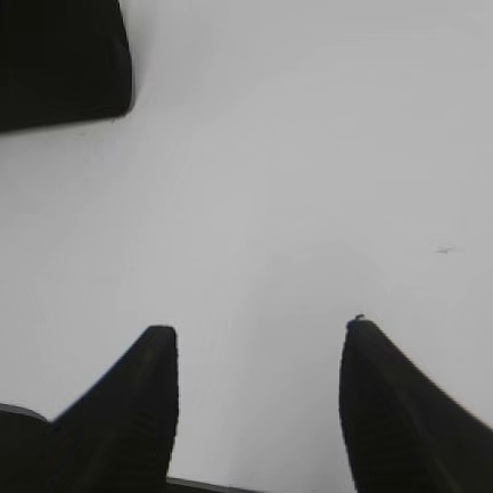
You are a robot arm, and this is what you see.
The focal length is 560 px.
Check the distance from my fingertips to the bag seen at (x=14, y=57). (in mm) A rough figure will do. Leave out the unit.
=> 334
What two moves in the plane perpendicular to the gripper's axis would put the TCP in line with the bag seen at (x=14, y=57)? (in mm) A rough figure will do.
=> 157 left and 37 up
